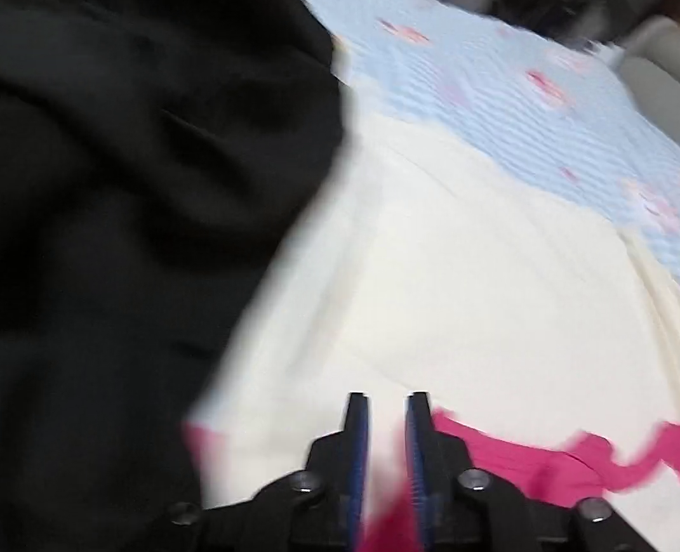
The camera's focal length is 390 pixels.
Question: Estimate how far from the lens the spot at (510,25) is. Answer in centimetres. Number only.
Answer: 86.5

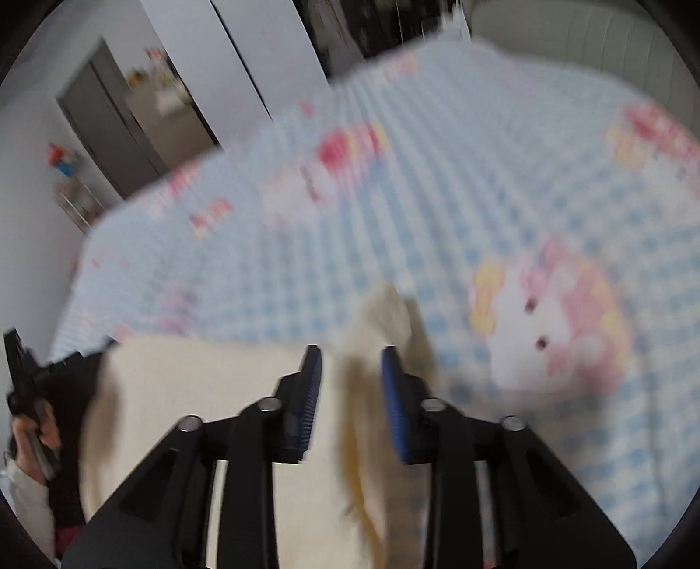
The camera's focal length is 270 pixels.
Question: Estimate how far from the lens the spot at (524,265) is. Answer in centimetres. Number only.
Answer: 18.7

